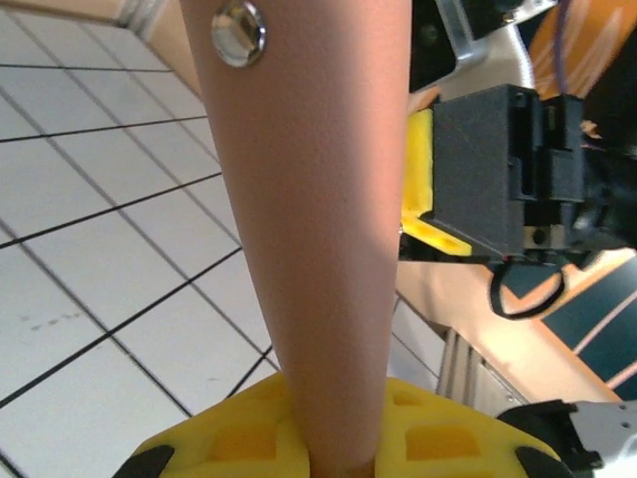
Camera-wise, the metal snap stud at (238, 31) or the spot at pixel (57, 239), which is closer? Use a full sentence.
The metal snap stud at (238, 31) and the spot at pixel (57, 239) differ in depth, and the closer of them is the metal snap stud at (238, 31).
